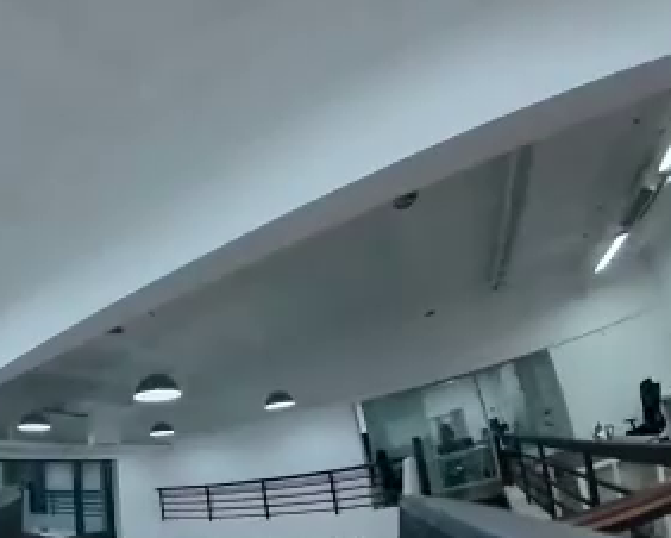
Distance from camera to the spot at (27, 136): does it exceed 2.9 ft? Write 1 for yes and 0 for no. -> 1
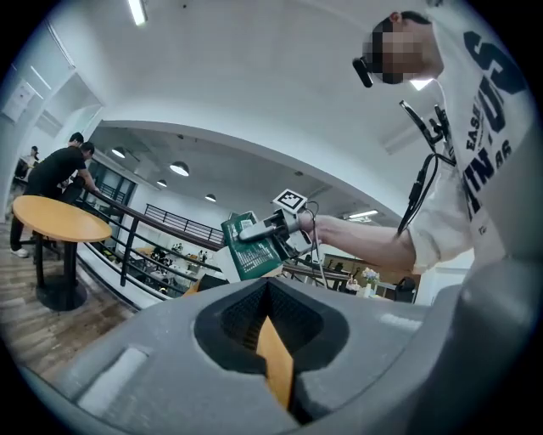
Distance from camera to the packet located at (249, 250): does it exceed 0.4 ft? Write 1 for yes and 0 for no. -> 1
